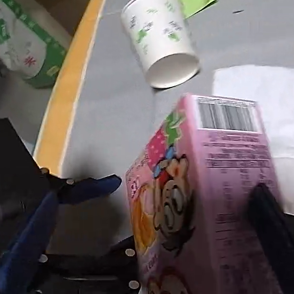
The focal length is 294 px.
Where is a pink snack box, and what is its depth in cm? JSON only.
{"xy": [204, 227], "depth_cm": 10.9}
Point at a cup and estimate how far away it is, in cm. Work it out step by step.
Position in the image: (161, 36)
Endpoints: (134, 48), (188, 30)
Span in the image = sqrt((188 - 134)^2 + (48 - 30)^2) = 57 px
Physical span: about 5.5 cm
Distance = focal length * physical span / span in the image = 294 * 5.5 / 57 = 28.4 cm
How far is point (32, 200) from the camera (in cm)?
11.7
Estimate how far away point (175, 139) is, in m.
0.138
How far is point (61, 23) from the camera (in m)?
1.221
